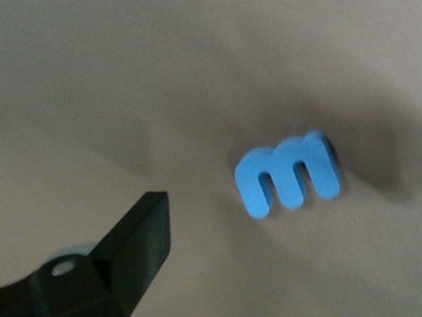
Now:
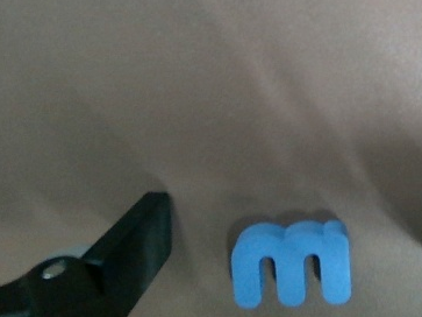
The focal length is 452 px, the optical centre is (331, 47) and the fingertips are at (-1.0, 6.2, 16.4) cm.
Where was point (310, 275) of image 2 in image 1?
[302, 178]
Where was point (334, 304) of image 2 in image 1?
[328, 199]
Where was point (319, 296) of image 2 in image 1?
[314, 193]
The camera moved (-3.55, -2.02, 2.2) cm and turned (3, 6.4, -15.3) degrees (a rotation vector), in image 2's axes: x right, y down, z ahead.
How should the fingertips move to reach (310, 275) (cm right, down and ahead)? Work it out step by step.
Same point in image 1: (302, 178)
Lens distortion: small
Corrected for the turn = (302, 178) rotated by (-3, -6.4, 15.3) degrees = (212, 187)
Parallax in x = 212 - 310 = -98 px
Pixels from centre = 212 - 331 = -119 px
Depth = (focal length * move right - pixels from centre * move ahead) / parallax = (452 * (-3.55) - (-119) * 2.2) / (-98) = (-1604.6 - (-261.8)) / (-98) = -1342.8 / (-98) = 13.7 cm
Right of the camera = (x - centre x) * depth / focal length = (310 - 331) * 13.7 / 452 = -0.6 cm
Down from the camera = (y - centre y) * depth / focal length = (275 - 47) * 13.7 / 452 = 6.9 cm
From the fingertips = (right, down, depth) - fingertips = (-0.6, 6.9, 13.7) - (-1.0, 6.2, 16.4) = (0.4, 0.7, -2.7) cm
Between the fingers? maybe
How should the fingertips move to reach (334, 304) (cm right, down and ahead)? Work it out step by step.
Same point in image 1: (328, 199)
Lens distortion: small
Corrected for the turn = (328, 199) rotated by (-3, -6.4, 15.3) degrees = (233, 214)
Parallax in x = 233 - 334 = -101 px
Pixels from centre = 233 - 331 = -98 px
Depth = (focal length * move right - pixels from centre * move ahead) / parallax = (452 * (-3.55) - (-98) * 2.2) / (-101) = (-1604.6 - (-215.6)) / (-101) = -1389 / (-101) = 13.8 cm
Right of the camera = (x - centre x) * depth / focal length = (334 - 331) * 13.8 / 452 = 0.1 cm
Down from the camera = (y - centre y) * depth / focal length = (304 - 47) * 13.8 / 452 = 7.8 cm
From the fingertips = (right, down, depth) - fingertips = (0.1, 7.8, 13.8) - (-1.0, 6.2, 16.4) = (1.1, 1.6, -2.6) cm
Between the fingers? maybe
